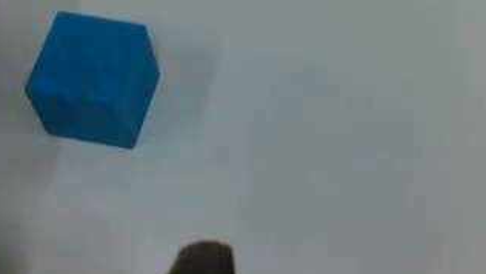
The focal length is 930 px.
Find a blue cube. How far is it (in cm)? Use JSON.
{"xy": [96, 73], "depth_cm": 46.9}
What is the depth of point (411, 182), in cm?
48.0
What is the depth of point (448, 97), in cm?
50.7
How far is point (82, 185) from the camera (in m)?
0.49
